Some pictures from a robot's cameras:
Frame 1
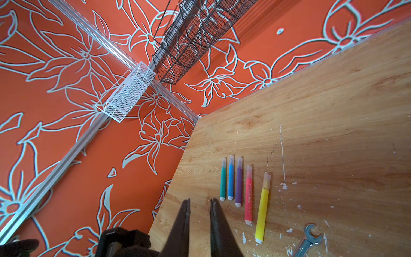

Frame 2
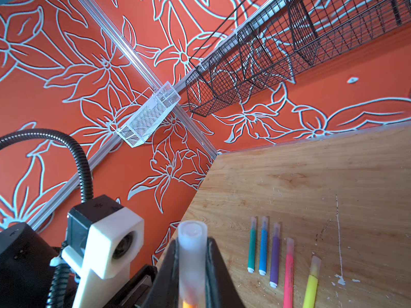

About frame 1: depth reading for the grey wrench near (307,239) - 24 centimeters
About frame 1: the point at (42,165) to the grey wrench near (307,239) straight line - 81 centimeters
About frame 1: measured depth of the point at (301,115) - 38 centimeters
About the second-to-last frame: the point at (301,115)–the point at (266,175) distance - 18 centimeters
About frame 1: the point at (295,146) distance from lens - 35 centimeters
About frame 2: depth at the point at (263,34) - 46 centimeters
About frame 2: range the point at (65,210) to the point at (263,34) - 79 centimeters
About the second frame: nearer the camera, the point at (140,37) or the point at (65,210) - the point at (65,210)
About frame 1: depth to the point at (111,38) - 72 centimeters
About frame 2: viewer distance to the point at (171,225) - 79 centimeters
